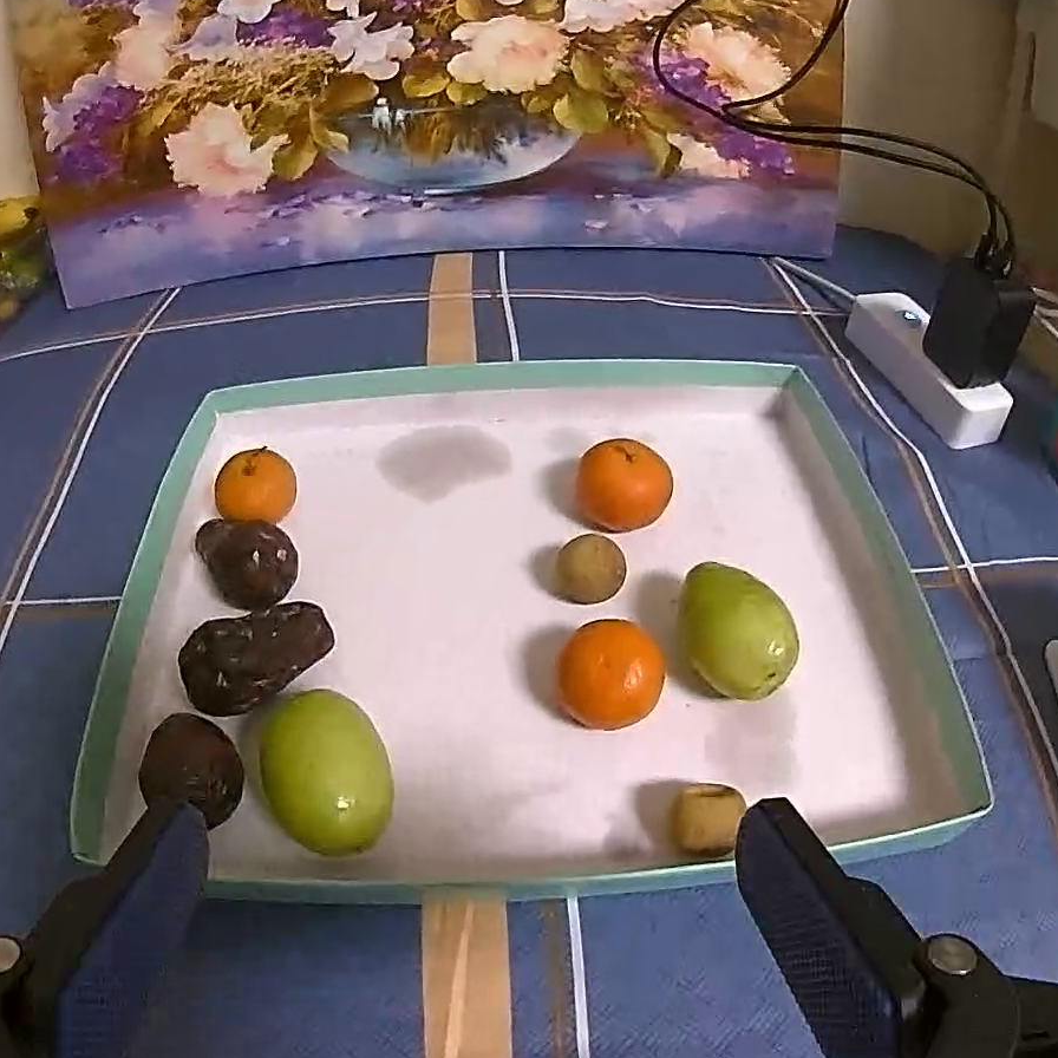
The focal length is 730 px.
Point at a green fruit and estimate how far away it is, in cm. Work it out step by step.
Pixel: (322, 753)
Edges: (299, 695), (351, 853)
Apparent span = sqrt((351 - 299)**2 + (853 - 695)**2) = 166 px
Physical span ~ 4.9 cm
Depth = focal length * physical span / apparent span = 730 * 4.9 / 166 = 21.5 cm
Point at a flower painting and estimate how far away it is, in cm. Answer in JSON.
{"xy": [302, 28], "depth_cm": 34.9}
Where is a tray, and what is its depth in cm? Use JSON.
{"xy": [426, 524], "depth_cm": 29.7}
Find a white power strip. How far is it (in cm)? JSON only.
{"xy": [886, 327], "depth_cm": 35.0}
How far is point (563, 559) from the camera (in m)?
0.26
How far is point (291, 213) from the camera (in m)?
0.44
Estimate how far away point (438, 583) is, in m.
0.28
